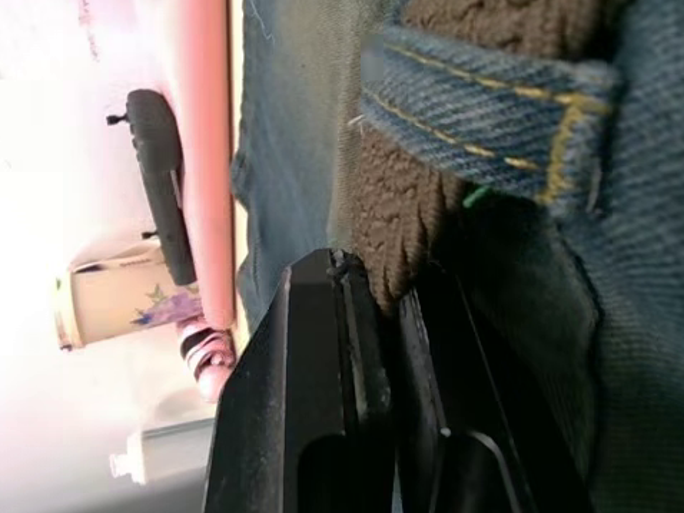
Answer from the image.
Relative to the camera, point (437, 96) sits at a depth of 6 centimeters.
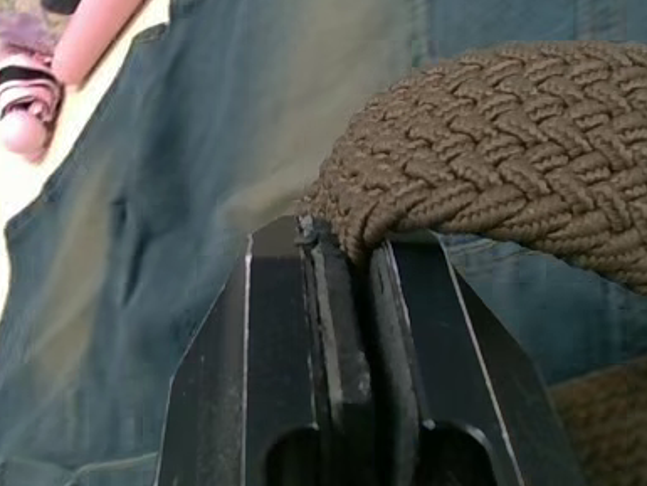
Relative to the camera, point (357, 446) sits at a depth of 6 centimeters.
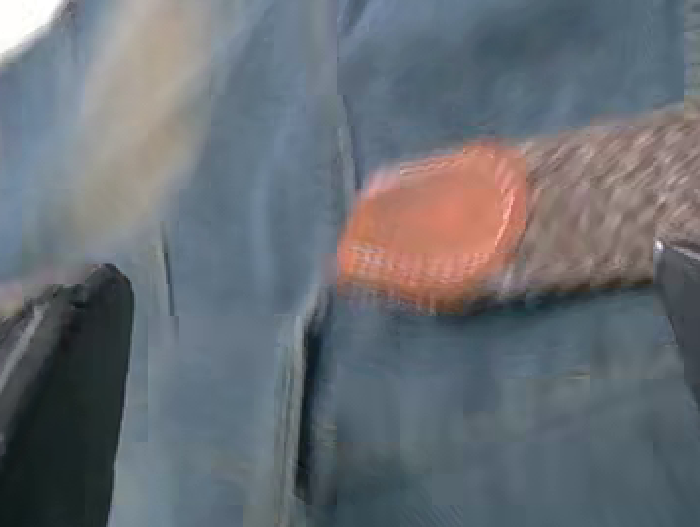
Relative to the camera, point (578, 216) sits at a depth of 13 centimeters.
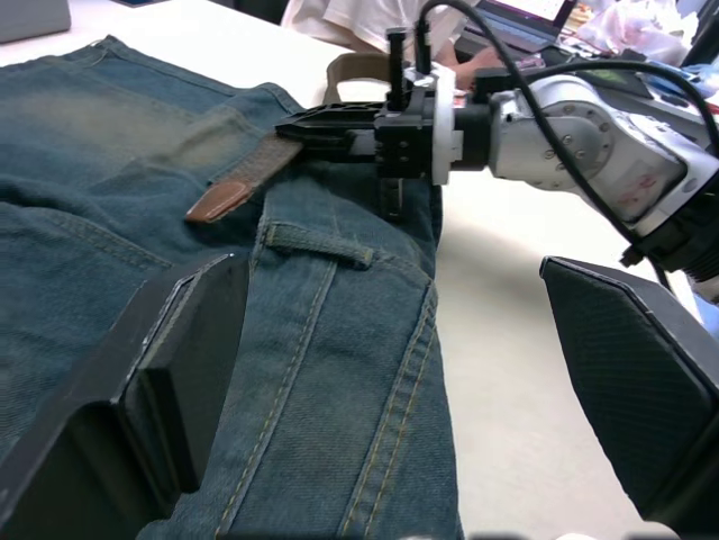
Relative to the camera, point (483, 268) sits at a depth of 31 centimeters.
